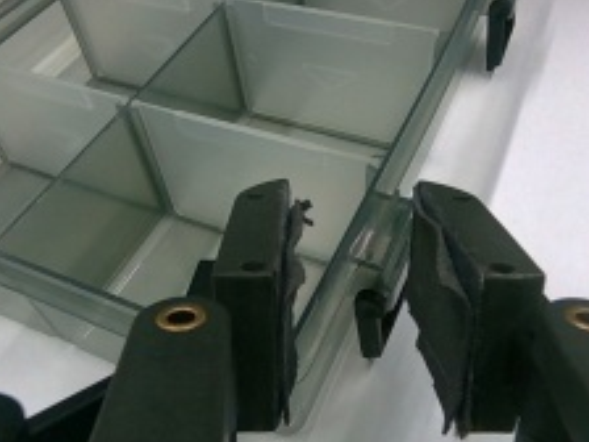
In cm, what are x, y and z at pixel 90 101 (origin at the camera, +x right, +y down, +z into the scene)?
(-5.1, -3.0, 14.7)

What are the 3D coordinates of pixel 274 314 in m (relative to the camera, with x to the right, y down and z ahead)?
(-0.003, 0.012, 0.075)

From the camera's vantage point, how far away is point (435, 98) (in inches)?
5.36

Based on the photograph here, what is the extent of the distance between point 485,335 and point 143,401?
0.140 ft

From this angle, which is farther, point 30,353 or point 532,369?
point 30,353

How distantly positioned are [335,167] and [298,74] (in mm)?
59

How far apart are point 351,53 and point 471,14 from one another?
35 millimetres

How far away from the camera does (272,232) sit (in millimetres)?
84

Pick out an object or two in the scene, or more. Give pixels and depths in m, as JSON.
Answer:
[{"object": "latch", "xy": [366, 322], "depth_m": 0.113}]

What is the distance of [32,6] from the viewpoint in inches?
7.27

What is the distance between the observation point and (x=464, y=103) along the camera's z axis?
0.640ft

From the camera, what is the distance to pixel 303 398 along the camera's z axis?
0.392ft

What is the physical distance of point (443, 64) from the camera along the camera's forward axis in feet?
0.461

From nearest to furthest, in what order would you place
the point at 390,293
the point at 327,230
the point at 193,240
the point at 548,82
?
the point at 390,293, the point at 327,230, the point at 193,240, the point at 548,82

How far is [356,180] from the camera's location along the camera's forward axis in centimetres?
12.3

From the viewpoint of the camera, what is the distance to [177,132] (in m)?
0.139
